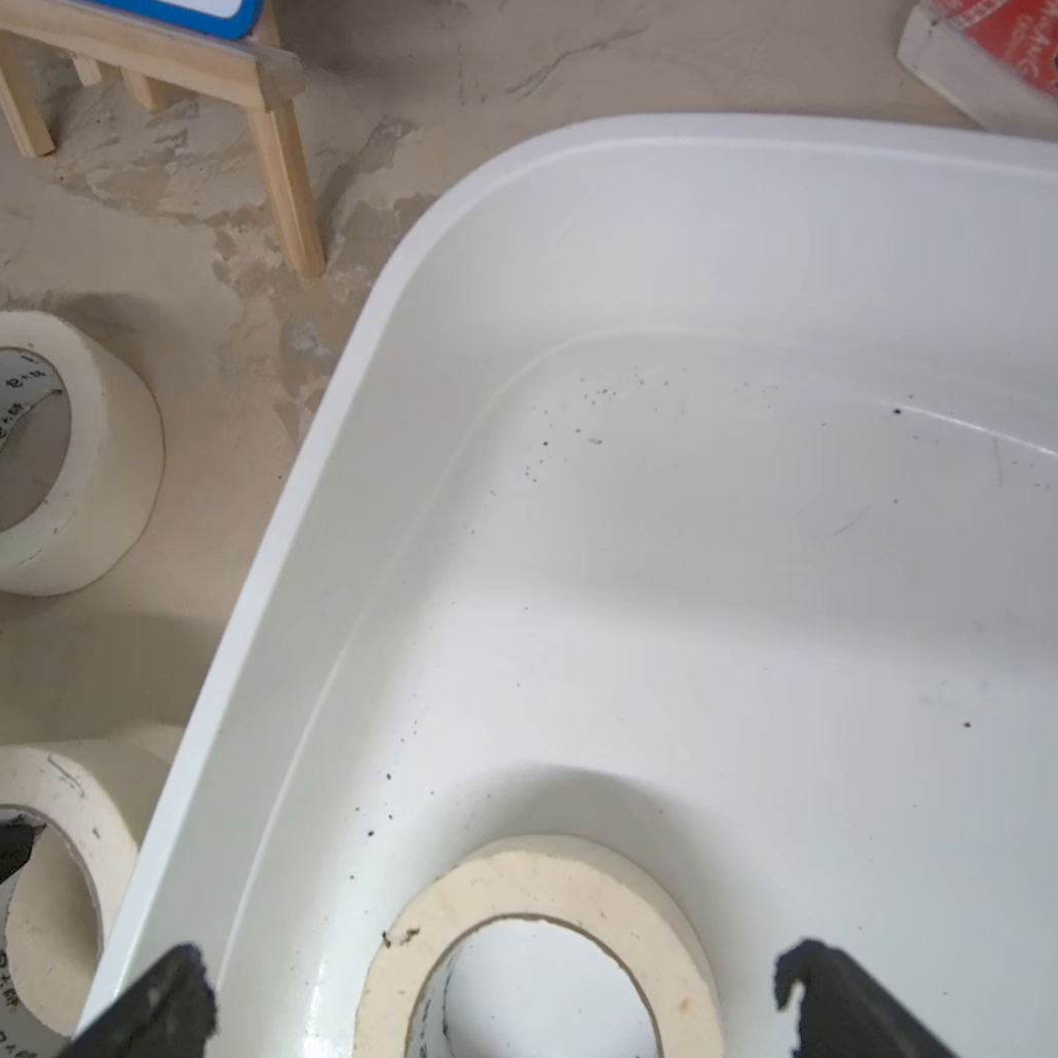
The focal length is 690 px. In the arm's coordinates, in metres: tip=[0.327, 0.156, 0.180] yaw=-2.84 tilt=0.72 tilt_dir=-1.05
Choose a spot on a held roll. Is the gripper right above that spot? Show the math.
Held roll: pixel (89, 800)
Where the gripper would land: (573, 889)
Gap right in the image ≈ -0.158 m
Gap up in the image ≈ 0.020 m
Image right, in the arm's axes = (cos(yaw), sin(yaw)) = (cos(-2.84), sin(-2.84)) = (-0.955, -0.297)
Image up, in the arm's axes = (-sin(yaw), cos(yaw)) = (0.297, -0.955)
Move = gap right × image right + gap up × image up = -0.158 × (-0.955, -0.297) + 0.020 × (0.297, -0.955) = (0.157, 0.028) m
New position = tip + move = (0.327, 0.156) + (0.157, 0.028) = (0.484, 0.184) m
Distance to move = √(0.157² + 0.028²) = 0.159 m
Lined up (within 0.02 m)? 0.159 ≥ 0.02, so no
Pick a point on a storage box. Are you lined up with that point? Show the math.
Storage box: pixel (489, 261)
Where the gripper would land: (573, 889)
Gap right in the image ≈ -0.027 m
Gap up in the image ≈ 0.192 m
Image right, in the arm's axes = (cos(yaw), sin(yaw)) = (cos(-2.84), sin(-2.84)) = (-0.955, -0.297)
Image up, in the arm's axes = (-sin(yaw), cos(yaw)) = (0.297, -0.955)
Move = gap right × image right + gap up × image up = -0.027 × (-0.955, -0.297) + 0.192 × (0.297, -0.955) = (0.083, -0.175) m
New position = tip + move = (0.327, 0.156) + (0.083, -0.175) = (0.410, -0.019) m
Distance to move = √(0.083² + (-0.175)²) = 0.194 m
Lined up (within 0.02 m)? 0.194 ≥ 0.02, so no
